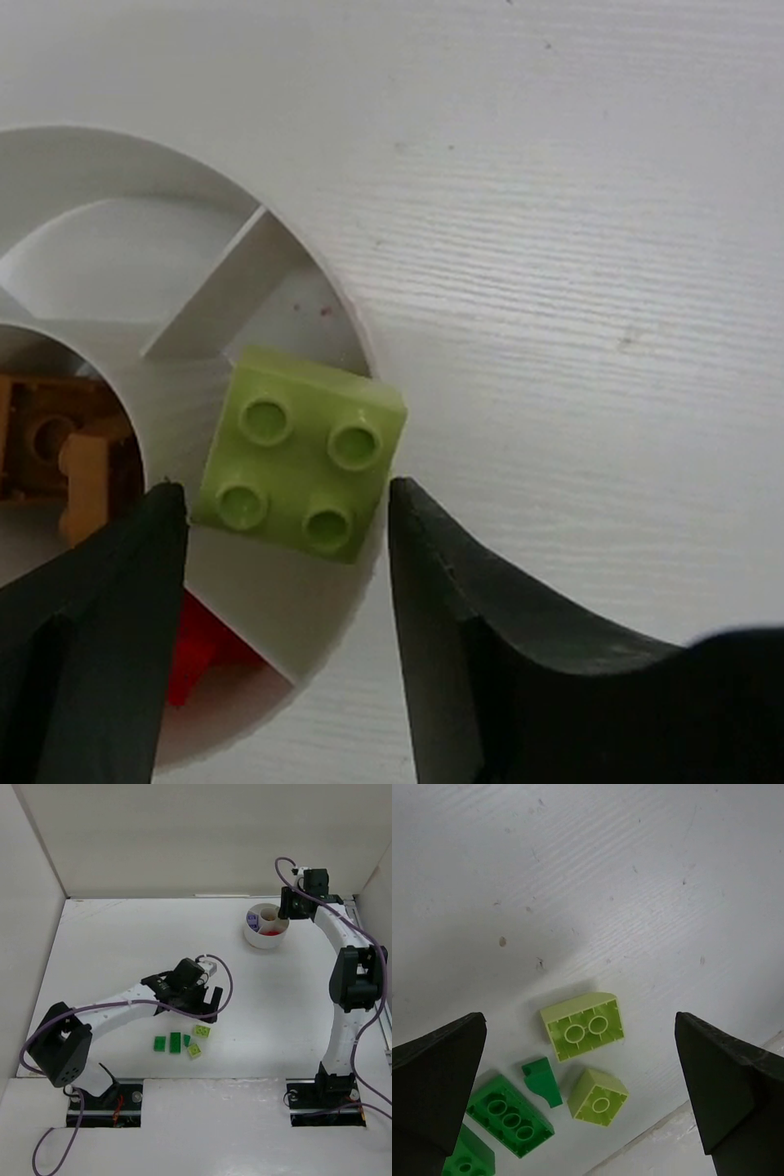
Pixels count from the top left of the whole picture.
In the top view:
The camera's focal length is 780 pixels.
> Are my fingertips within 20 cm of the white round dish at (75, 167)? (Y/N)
Y
